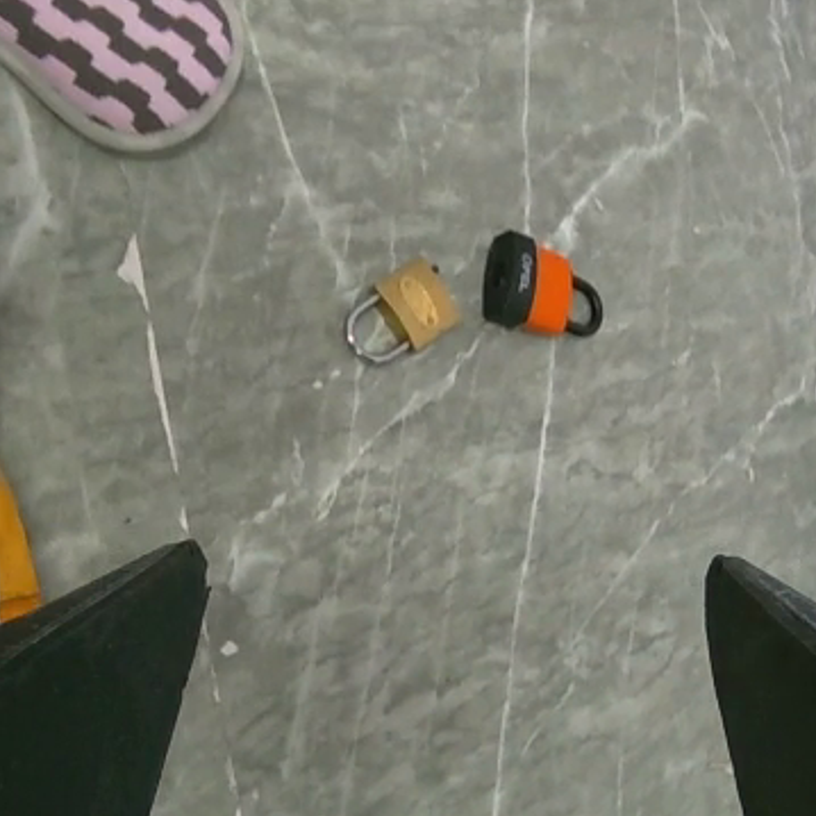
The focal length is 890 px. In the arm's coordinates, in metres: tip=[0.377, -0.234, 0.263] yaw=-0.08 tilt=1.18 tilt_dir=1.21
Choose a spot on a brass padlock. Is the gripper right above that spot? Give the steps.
Brass padlock: pixel (417, 310)
Going straight down, the gripper lands at: (139, 616)
Gap right in the picture ≈ 0.110 m
Gap up in the picture ≈ 0.146 m
Picture right, in the arm's axes = (cos(yaw), sin(yaw)) = (cos(-0.08), sin(-0.08)) = (0.997, -0.080)
Picture up, in the arm's axes = (-sin(yaw), cos(yaw)) = (0.080, 0.997)
Move = gap right · picture right + gap up · picture up = 0.110 · (0.997, -0.080) + 0.146 · (0.080, 0.997) = (0.121, 0.137) m
New position = tip + move = (0.377, -0.234) + (0.121, 0.137) = (0.498, -0.097) m
Distance to move = √(0.121² + 0.137²) = 0.183 m
Lined up (within 0.02 m)? 0.183 ≥ 0.02, so no
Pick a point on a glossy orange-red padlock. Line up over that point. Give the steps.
Glossy orange-red padlock: pixel (528, 289)
Going straight down, the gripper lands at: (139, 616)
Gap right in the picture ≈ 0.164 m
Gap up in the picture ≈ 0.166 m
Picture right, in the arm's axes = (cos(yaw), sin(yaw)) = (cos(-0.08), sin(-0.08)) = (0.997, -0.080)
Picture up, in the arm's axes = (-sin(yaw), cos(yaw)) = (0.080, 0.997)
Move = gap right · picture right + gap up · picture up = 0.164 · (0.997, -0.080) + 0.166 · (0.080, 0.997) = (0.177, 0.152) m
New position = tip + move = (0.377, -0.234) + (0.177, 0.152) = (0.554, -0.082) m
Distance to move = √(0.177² + 0.152²) = 0.233 m
Lined up already (within 0.02 m)? 0.233 ≥ 0.02, so no
